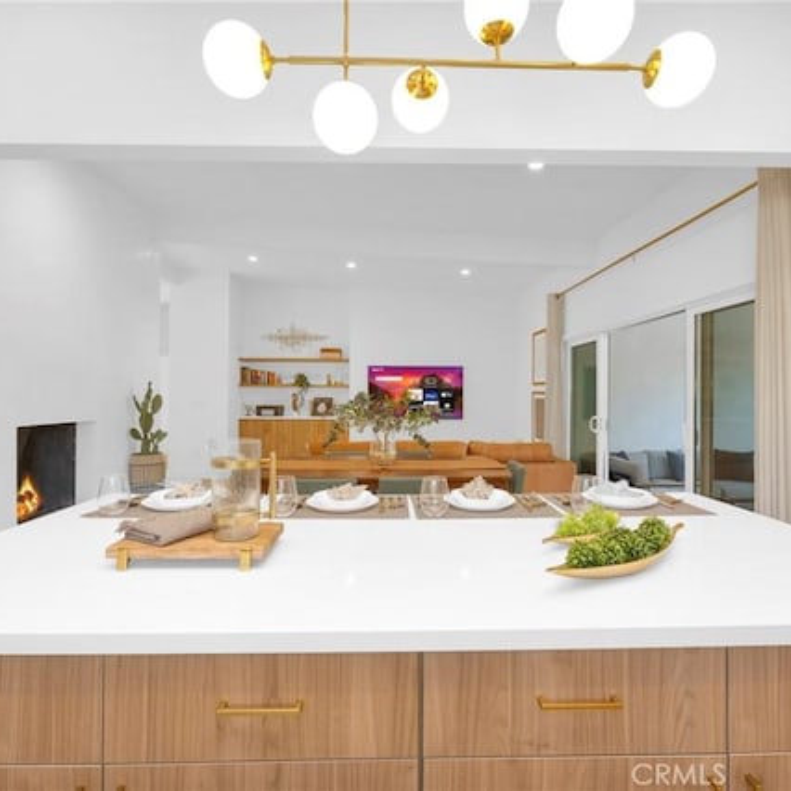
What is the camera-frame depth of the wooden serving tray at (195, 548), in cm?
126.1
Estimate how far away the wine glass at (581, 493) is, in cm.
185.9
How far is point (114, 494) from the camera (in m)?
1.775
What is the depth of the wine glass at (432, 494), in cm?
180.7
